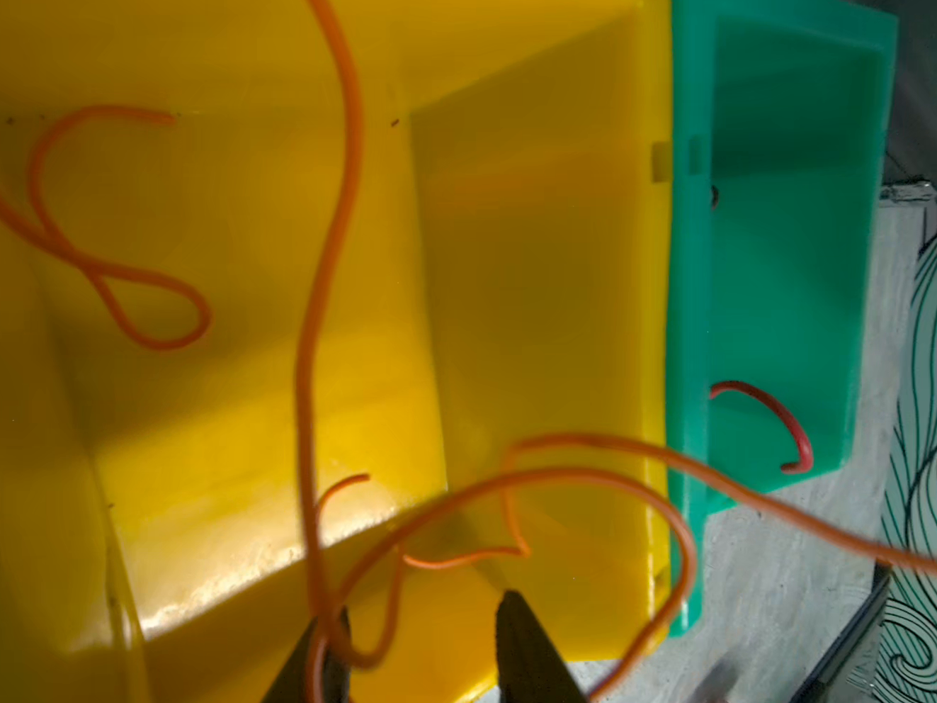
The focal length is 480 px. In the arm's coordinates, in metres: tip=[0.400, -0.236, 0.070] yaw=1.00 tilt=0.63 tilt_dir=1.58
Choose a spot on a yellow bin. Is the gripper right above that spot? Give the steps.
Yellow bin: pixel (208, 10)
Where the gripper would land: (314, 496)
Error right in the picture ≈ -0.032 m
Error up in the picture ≈ 0.097 m
Picture right, in the arm's axes = (cos(yaw), sin(yaw)) = (cos(1.00), sin(1.00)) = (0.540, 0.841)
Picture up, in the arm's axes = (-sin(yaw), cos(yaw)) = (-0.841, 0.540)
Move = error right * picture right + error up * picture up = -0.032 * (0.540, 0.841) + 0.097 * (-0.841, 0.540) = (-0.099, 0.025) m
Goal = tip + move = (0.400, -0.236) + (-0.099, 0.025) = (0.301, -0.211) m
Length of the move = sqrt((-0.099)^2 + 0.025^2) = 0.102 m
Lined up (within 0.02 m)? 0.102 >= 0.02, so no
